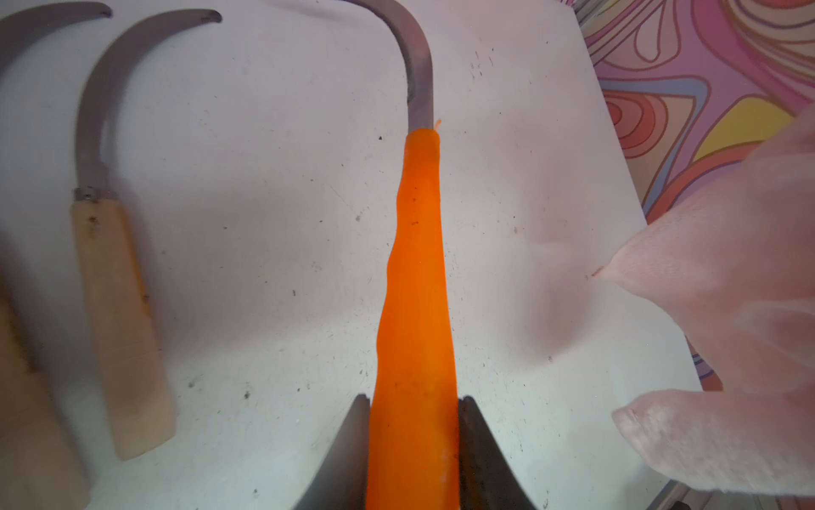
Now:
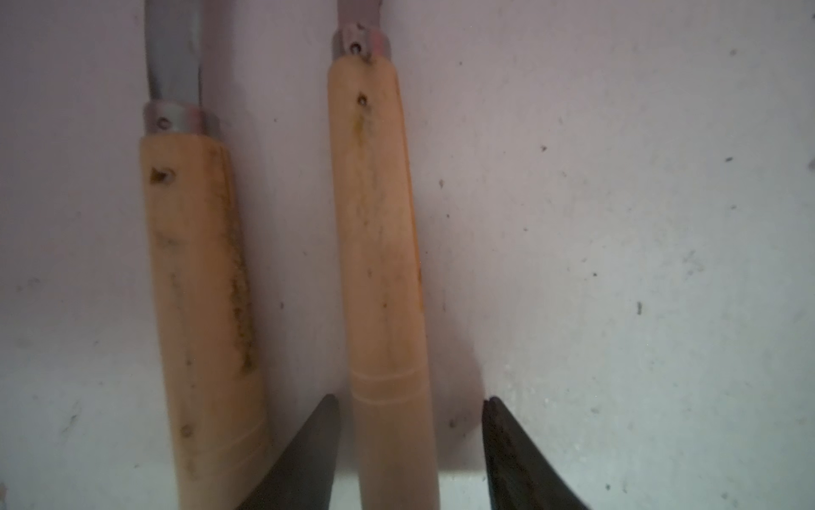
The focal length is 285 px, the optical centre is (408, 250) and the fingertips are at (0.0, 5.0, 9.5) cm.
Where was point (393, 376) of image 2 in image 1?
[123, 347]
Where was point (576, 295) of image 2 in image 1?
[258, 294]
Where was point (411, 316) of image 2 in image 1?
[132, 315]
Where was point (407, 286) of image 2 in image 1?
[131, 302]
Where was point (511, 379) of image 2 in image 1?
[227, 346]
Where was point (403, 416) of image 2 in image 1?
[132, 366]
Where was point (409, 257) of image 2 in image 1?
[132, 288]
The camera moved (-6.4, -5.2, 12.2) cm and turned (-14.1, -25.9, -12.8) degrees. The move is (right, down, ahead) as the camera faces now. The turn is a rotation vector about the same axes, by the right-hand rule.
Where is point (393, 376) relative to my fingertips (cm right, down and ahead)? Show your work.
Same point in image 1: (123, 347)
Lens distortion: small
Corrected for the turn = (123, 347) rotated by (14.1, 25.9, 12.8) degrees = (309, 223)
Parallax in y = 223 - 376 = -153 px
Pixels from centre = 223 - 250 = -27 px
Depth = (focal length * move down - pixels from centre * move ahead) / parallax = (285 * (-5.2) - (-27) * 12.2) / (-153) = (-1482 - (-329.4)) / (-153) = -1152.6 / (-153) = 7.5 cm
Right of the camera ~ -0.4 cm
Down from the camera ~ 3.1 cm
Offset = (right, down, depth) - fingertips = (-0.4, 3.1, 7.5) - (0.0, 5.0, 9.5) = (-0.4, -1.9, -2.0) cm
Would closing now pinch that exact spot? no
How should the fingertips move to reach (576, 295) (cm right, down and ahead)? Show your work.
Same point in image 1: (258, 294)
Lens distortion: small
Corrected for the turn = (258, 294) rotated by (14.1, 25.9, 12.8) degrees = (400, 205)
Parallax in x = 400 - 576 = -176 px
Pixels from centre = 400 - 408 = -8 px
Depth = (focal length * move right - pixels from centre * move ahead) / parallax = (285 * (-6.4) - (-8) * 12.2) / (-176) = (-1824 - (-97.6)) / (-176) = -1726.4 / (-176) = 9.8 cm
Right of the camera ~ 5.7 cm
Down from the camera ~ 1.4 cm
Offset = (right, down, depth) - fingertips = (5.7, 1.4, 9.8) - (0.0, 5.0, 9.5) = (5.7, -3.6, 0.3) cm
Would closing now pinch that exact spot? no
